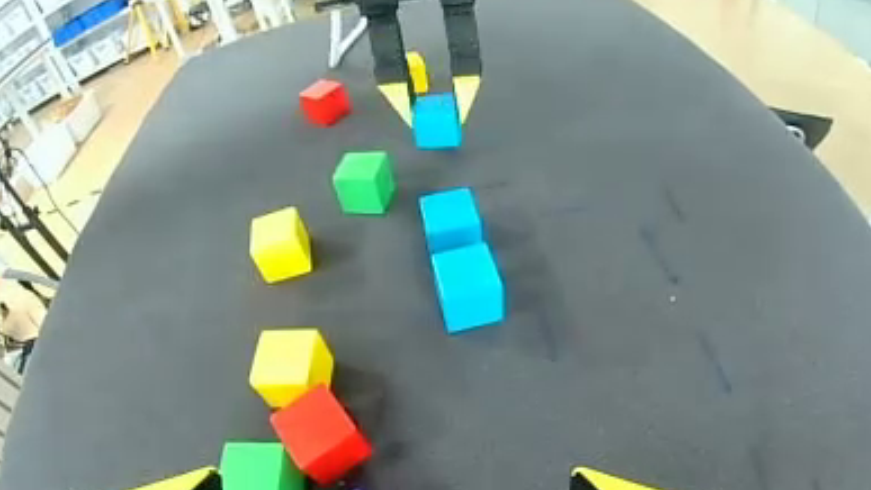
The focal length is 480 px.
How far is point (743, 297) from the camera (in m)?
0.226
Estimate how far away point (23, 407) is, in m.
0.267
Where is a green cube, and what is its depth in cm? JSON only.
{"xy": [365, 174], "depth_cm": 29.4}
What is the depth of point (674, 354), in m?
0.217
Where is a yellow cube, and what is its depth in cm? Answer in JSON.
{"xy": [280, 248], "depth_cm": 27.2}
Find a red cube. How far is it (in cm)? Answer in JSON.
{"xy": [320, 437], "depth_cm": 19.1}
